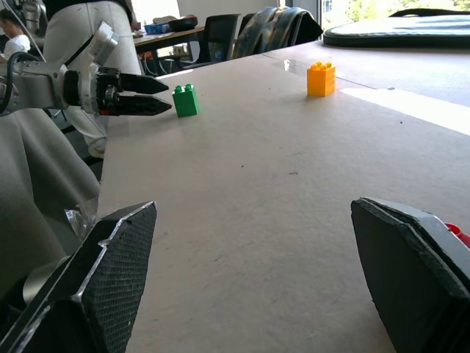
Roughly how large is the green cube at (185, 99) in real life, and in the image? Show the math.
True size ≈ 4.1 cm
Endpoints: (183, 87), (188, 115)
Size in pixels = sqrt((188 - 183)^2 + (115 - 87)^2) = 28 px
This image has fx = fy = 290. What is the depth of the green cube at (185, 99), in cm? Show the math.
Depth = focal length * true size / size in pixels = 290 * 4.1 / 28 = 42.5 cm
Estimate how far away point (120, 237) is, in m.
0.074
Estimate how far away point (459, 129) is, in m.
0.282
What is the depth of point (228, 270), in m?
0.183
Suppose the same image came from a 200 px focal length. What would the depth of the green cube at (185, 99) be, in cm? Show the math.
Depth = focal length * true size / size in pixels = 200 * 4.1 / 28 = 29.3 cm
